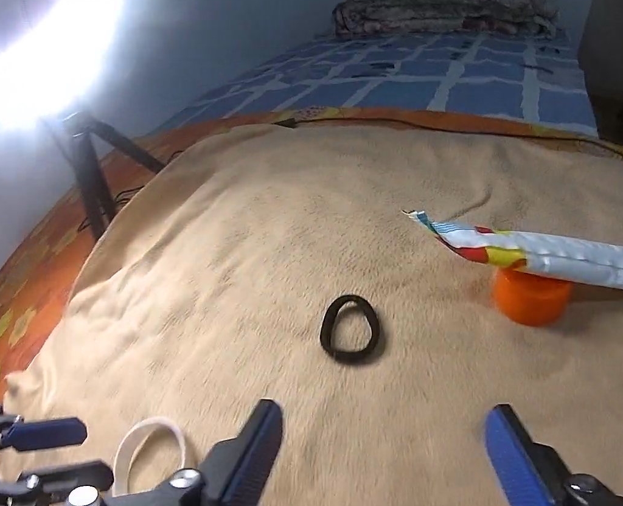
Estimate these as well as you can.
* **the blue checked bed seen at (426, 72) depth (from camera):** 68.1 cm
* **deeper of the point at (378, 129) and the empty wrapper seen at (566, 256):** The point at (378, 129)
* **extra camera distance the point at (116, 278) compared to the point at (434, 461):** 18.4 cm
* **estimated depth of the orange cap seen at (530, 301):** 17.4 cm
* **the point at (238, 352) observed depth:** 23.1 cm
* **3D dist the orange cap seen at (530, 301) to the empty wrapper seen at (566, 256):** 3.4 cm
* **depth order the point at (208, 339) vs the point at (582, 362) - farther:** The point at (208, 339)
* **estimated depth of the point at (184, 258):** 31.9 cm
